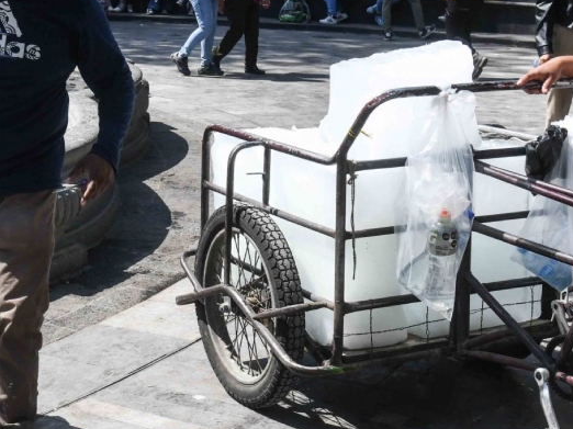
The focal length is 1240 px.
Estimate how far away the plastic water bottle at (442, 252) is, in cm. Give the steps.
Edge pixels: (446, 208), (438, 303)
Real span ≈ 30.2 cm
Span in the image = √((446 − 438)² + (303 − 208)²) = 95 px
Distance from the camera = focal length × real span / span in the image = 1240 × 30.2 / 95 = 394.2 cm
